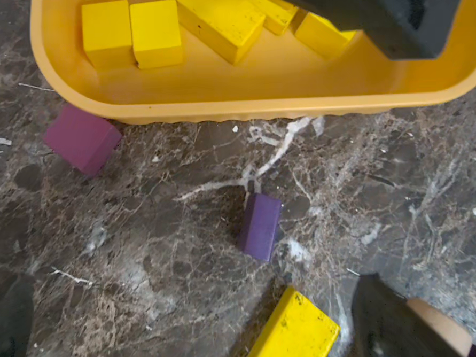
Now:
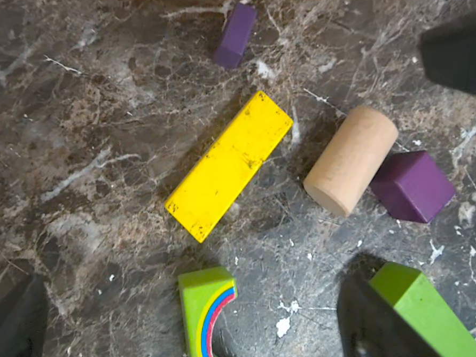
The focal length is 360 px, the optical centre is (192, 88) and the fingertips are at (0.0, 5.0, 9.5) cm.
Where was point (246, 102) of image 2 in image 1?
[281, 302]
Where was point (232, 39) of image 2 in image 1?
[258, 237]
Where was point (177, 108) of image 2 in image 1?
[201, 314]
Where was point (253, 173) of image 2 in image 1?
out of view
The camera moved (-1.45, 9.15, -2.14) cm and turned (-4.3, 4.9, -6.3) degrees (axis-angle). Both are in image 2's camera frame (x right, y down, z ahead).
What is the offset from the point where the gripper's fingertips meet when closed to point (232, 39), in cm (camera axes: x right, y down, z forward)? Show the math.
Same point in image 1: (258, 237)
Lens distortion: small
Without the rotation = (258, 237) rotated by (4.3, -4.9, 6.3) degrees = (211, 209)
Shift in y = 209 - 39 = 170 px
Pixels from centre = 209 - 88 = 121 px
Depth = (focal length · move down - pixels from centre · move ahead) / shift = (360 · 9.15 - 121 · (-2.14)) / 170 = (3294 - (-258.94)) / 170 = 3552.94 / 170 = 20.9 cm
Right of the camera = (x - centre x) · depth / focal length = (232 - 192) · 20.9 / 360 = 2.3 cm
Down from the camera = (y - centre y) · depth / focal length = (39 - 88) · 20.9 / 360 = -2.8 cm
From the fingertips = (right, down, depth) - fingertips = (2.3, -2.8, 20.9) - (0.0, 5.0, 9.5) = (2.3, -7.8, 11.4) cm
If I closed now, would that point be between the fingertips? no
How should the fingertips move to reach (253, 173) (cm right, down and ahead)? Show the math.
Same point in image 1: out of view, so can't triangulate
Estimated depth ≈ 21.7 cm
Right of the camera ≈ 3.7 cm
Down from the camera ≈ 4.8 cm
From the fingertips = (right, down, depth) - fingertips = (3.7, 4.8, 21.7) - (0.0, 5.0, 9.5) = (3.7, -0.2, 12.2) cm
If I closed now, would that point be between the fingertips? no
